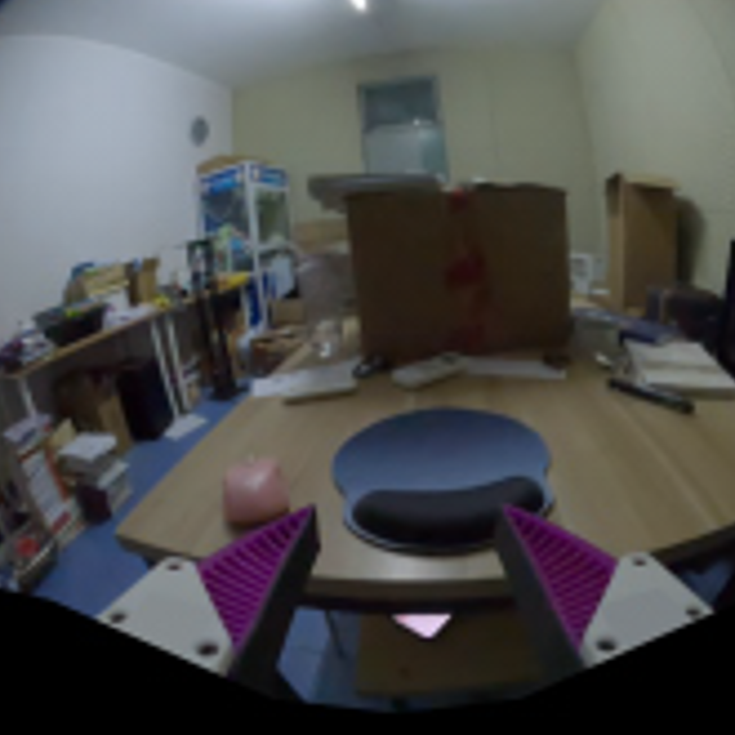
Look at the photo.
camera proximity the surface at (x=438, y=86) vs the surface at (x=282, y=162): the surface at (x=438, y=86)
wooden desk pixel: (x=567, y=434)
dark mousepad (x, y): (x=443, y=469)
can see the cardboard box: yep
